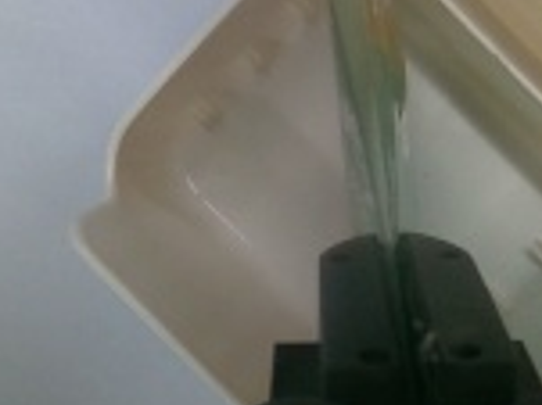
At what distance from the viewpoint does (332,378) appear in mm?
82

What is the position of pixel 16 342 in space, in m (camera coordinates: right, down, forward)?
(-0.102, 0.057, 0.319)

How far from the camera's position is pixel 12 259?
1.039ft

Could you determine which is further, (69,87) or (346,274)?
(69,87)

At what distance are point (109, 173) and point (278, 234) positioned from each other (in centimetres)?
7.3

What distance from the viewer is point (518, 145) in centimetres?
27.9

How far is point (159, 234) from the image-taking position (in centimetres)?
26.4

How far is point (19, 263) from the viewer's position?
1.038ft

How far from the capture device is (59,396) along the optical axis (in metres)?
0.318

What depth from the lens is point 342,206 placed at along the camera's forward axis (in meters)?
0.294

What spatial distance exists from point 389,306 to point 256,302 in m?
0.198

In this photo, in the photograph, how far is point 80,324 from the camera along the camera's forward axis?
315 mm

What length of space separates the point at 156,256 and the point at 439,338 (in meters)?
0.175

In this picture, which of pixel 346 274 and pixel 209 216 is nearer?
pixel 346 274

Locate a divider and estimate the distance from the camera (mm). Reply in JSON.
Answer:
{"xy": [533, 94], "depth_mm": 258}

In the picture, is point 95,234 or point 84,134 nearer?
point 95,234

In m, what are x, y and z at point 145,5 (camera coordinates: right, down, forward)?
(-0.047, -0.074, 0.302)
